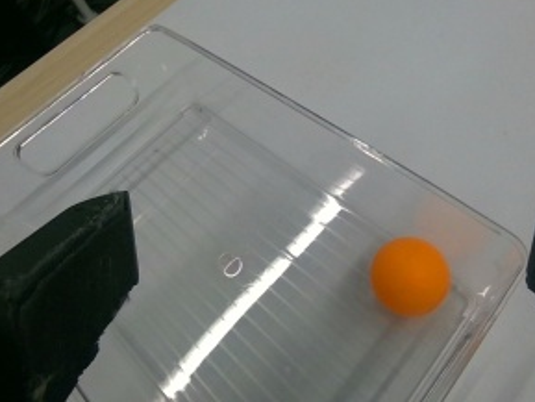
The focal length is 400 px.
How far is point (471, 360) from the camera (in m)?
0.211
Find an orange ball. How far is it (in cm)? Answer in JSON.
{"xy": [410, 271], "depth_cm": 20.0}
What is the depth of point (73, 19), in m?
1.643
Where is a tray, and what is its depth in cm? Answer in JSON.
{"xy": [273, 202], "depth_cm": 27.6}
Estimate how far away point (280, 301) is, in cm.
24.3
